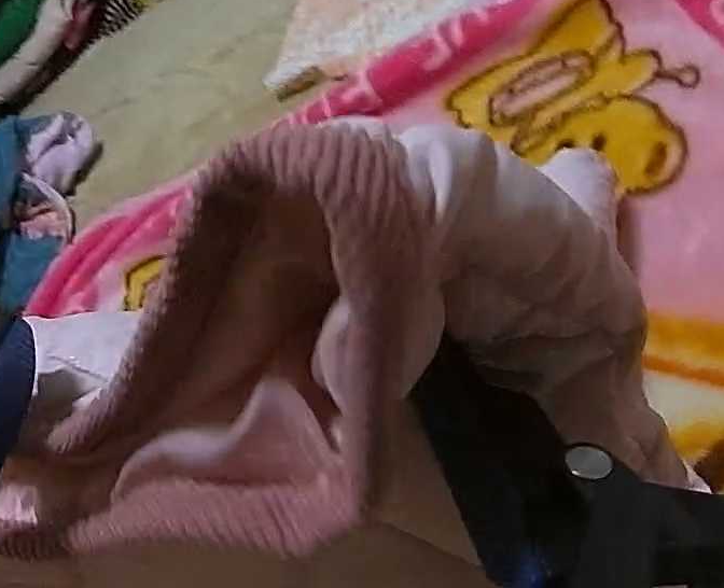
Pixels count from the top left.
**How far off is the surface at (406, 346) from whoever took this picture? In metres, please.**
0.084 metres

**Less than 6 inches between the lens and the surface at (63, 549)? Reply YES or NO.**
YES

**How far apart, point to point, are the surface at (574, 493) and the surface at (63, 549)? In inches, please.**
3.1 inches

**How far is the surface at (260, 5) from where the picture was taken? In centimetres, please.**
107.6 centimetres

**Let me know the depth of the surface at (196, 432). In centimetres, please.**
9.8 centimetres

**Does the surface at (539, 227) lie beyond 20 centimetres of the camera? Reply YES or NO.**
NO

